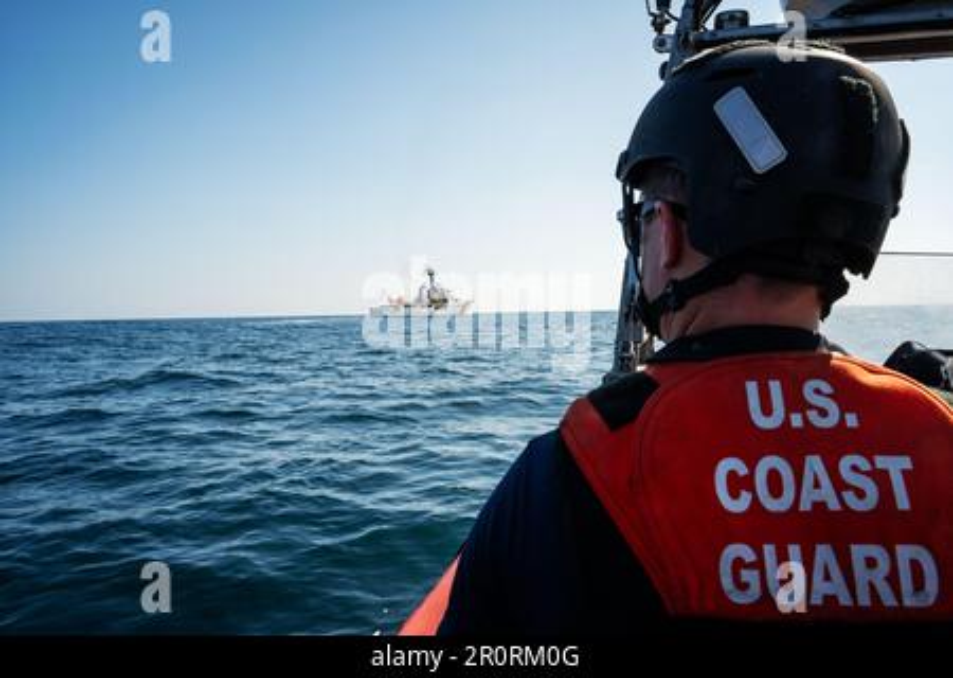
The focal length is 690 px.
Query: I'd like to know the width of the black helmet at (778, 157).
(A) 50.0 centimetres
(B) 35.4 centimetres
(C) 17.7 centimetres
(D) 25.0 centimetres
Result: (D)
Query: How far away from the viewer does the black helmet at (778, 157) sit?
(A) 28.5 centimetres
(B) 94.3 centimetres
(C) 63.3 centimetres
(D) 42.5 centimetres
Result: (C)
